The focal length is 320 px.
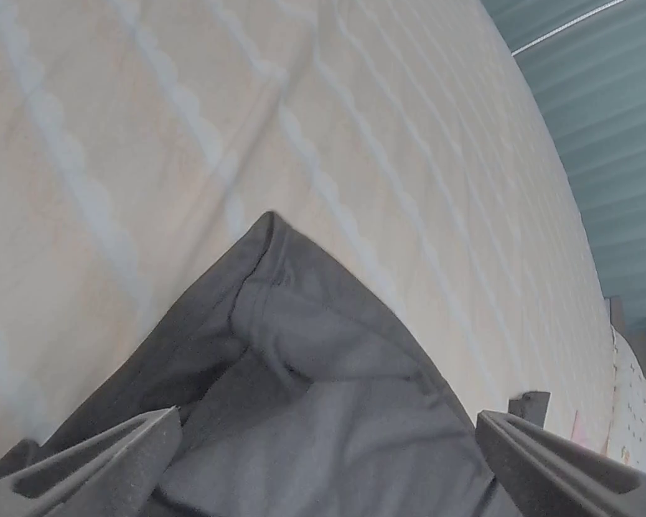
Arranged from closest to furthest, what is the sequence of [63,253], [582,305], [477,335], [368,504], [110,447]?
[110,447], [63,253], [368,504], [477,335], [582,305]

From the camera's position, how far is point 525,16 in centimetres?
98.1

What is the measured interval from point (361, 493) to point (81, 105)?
30.3 cm

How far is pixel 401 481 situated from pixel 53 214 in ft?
0.964

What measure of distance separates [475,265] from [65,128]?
1.296 feet

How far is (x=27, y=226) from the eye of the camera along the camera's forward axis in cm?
11.9

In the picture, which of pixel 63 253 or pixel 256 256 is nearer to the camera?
pixel 63 253

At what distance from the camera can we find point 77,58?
0.142m

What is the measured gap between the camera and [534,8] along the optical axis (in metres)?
0.941

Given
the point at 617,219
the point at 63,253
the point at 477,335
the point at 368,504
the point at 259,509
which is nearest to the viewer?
the point at 63,253

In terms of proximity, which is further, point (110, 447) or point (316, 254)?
point (316, 254)

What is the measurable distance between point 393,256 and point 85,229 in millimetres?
220

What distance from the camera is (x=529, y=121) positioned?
29.59 inches

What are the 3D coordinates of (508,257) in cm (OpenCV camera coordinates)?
(26.8, -0.2, 43.0)

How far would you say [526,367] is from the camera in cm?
41.7

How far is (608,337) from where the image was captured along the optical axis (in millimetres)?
1021

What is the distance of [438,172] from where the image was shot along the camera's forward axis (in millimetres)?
345

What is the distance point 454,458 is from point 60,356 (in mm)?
319

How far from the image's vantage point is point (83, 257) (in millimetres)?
134

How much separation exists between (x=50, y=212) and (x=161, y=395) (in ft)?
0.343

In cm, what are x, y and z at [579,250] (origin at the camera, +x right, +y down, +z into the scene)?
(80.6, -2.7, 85.2)

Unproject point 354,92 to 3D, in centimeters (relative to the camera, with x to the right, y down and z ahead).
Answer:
(2.9, -15.7, 28.5)

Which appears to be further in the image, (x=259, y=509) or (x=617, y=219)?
(x=617, y=219)
